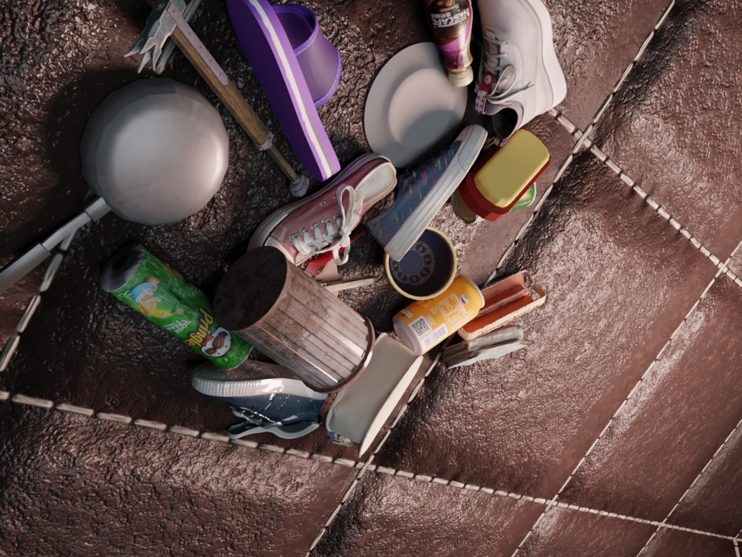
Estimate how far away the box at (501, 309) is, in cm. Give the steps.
Opposite edges: (458, 333), (544, 289)
Physical size parallel to the image plane: about 17.1 cm
Size in the image = sqrt((544 - 458)^2 + (333 - 289)^2) = 97 px
Focal length: about 710 px
Depth = focal length * physical size / size in the image = 710 * 17.1 / 97 = 125.2 cm
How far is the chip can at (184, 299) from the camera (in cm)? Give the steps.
Opposite edges: (109, 258), (249, 352)
Physical size parallel to the image plane: about 21.9 cm
Size in the image = sqrt((249 - 109)^2 + (352 - 258)^2) = 169 px
Depth = focal length * physical size / size in the image = 710 * 21.9 / 169 = 92.0 cm
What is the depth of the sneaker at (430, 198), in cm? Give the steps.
Opposite edges: (478, 125), (383, 250)
Physical size parallel to the image plane: about 22.9 cm
Size in the image = sqrt((478 - 383)^2 + (250 - 125)^2) = 157 px
Depth = focal length * physical size / size in the image = 710 * 22.9 / 157 = 103.6 cm
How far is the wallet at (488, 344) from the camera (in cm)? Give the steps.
Opposite edges: (443, 361), (523, 334)
Physical size parallel to the image plane: about 15.2 cm
Size in the image = sqrt((523 - 443)^2 + (361 - 334)^2) = 84 px
Depth = focal length * physical size / size in the image = 710 * 15.2 / 84 = 128.5 cm
